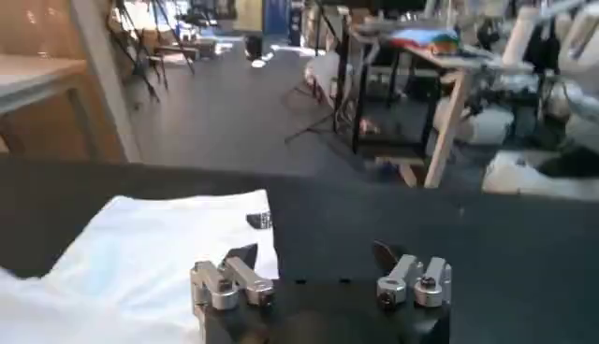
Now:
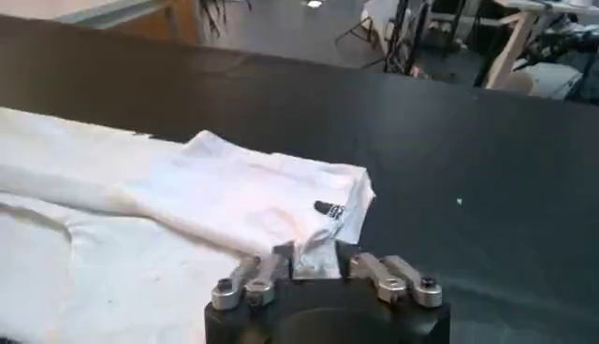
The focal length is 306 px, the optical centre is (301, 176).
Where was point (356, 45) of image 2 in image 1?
[302, 102]
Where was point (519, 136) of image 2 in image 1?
[549, 290]
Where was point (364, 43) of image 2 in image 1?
[310, 99]
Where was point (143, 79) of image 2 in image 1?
out of view
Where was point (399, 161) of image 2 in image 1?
out of view
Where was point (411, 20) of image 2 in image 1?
[352, 77]
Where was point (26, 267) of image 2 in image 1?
out of view
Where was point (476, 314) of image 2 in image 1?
out of view
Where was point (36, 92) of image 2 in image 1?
out of view
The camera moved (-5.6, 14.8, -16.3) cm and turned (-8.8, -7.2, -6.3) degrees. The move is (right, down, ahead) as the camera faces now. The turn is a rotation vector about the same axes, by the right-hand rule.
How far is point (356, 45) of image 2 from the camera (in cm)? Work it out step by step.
Same point in image 1: (302, 102)
Lens distortion: small
With the camera's turn undone = (302, 102) rotated by (8.8, 7.2, 6.3) degrees = (353, 52)
Disparity in y = 52 − 45 = 7 px, too small to triangulate
Depth by eye ≈ 340.5 cm
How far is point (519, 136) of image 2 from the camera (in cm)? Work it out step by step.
Same point in image 1: (549, 290)
Lens distortion: small
With the camera's turn undone = (549, 290) rotated by (8.8, 7.2, 6.3) degrees = (591, 278)
Disparity in y = 278 − 136 = 142 px
Pixels from centre = 278 − 176 = 102 px
Depth = (focal length × move down − pixels from centre × move ahead) / disparity = (306 × 14.8 − 102 × (-16.3)) / 142 = (4528.8 − (-1662.6)) / 142 = 6191.4 / 142 = 43.6 cm
